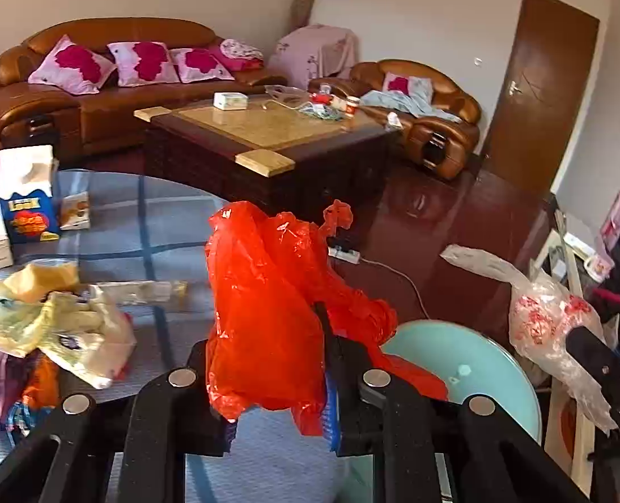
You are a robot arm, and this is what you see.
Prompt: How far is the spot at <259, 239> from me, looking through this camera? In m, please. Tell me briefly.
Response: 0.11 m.

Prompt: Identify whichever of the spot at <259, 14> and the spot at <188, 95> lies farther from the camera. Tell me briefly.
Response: Probably the spot at <259, 14>.

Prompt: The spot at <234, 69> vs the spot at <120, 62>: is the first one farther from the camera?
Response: Yep.

